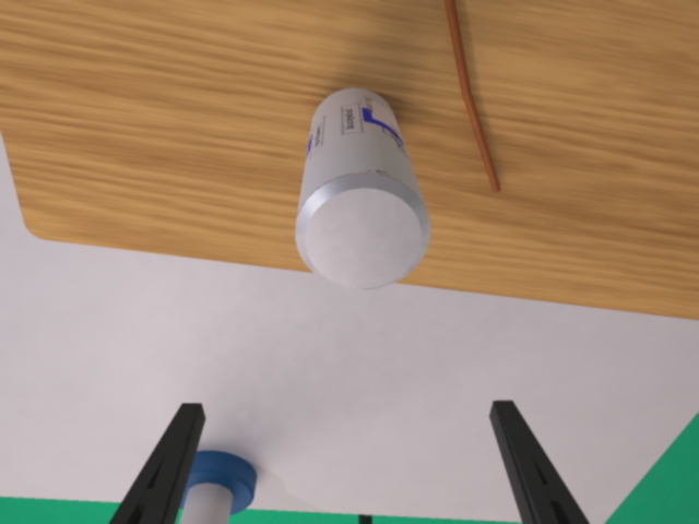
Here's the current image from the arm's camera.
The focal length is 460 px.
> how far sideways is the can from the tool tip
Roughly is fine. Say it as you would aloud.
five millimetres right
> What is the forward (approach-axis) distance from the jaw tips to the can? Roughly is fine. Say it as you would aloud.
eighty-one millimetres
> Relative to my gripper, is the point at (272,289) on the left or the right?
left
